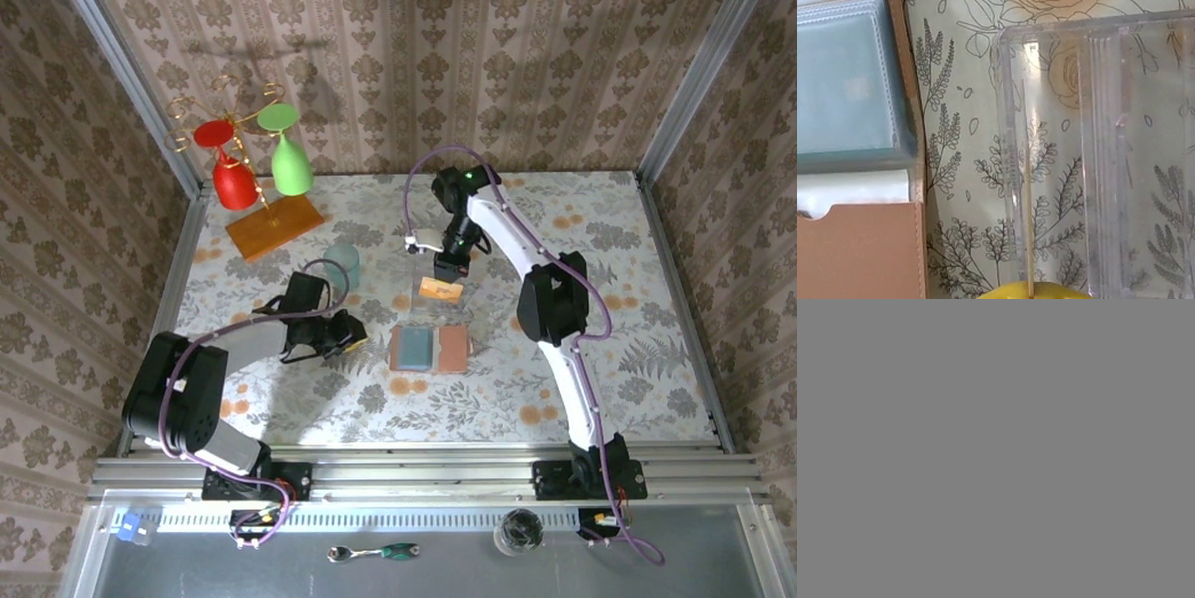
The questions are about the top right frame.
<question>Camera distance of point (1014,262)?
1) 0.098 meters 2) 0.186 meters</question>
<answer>2) 0.186 meters</answer>
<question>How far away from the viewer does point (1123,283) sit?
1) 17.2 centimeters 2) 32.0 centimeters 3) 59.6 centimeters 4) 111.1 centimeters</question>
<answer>1) 17.2 centimeters</answer>
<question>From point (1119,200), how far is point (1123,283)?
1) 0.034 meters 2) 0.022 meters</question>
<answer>1) 0.034 meters</answer>
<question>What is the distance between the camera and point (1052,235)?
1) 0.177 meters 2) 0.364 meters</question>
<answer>1) 0.177 meters</answer>
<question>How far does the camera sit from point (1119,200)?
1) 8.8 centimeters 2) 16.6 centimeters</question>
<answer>2) 16.6 centimeters</answer>
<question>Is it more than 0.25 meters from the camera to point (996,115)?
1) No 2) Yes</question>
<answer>1) No</answer>
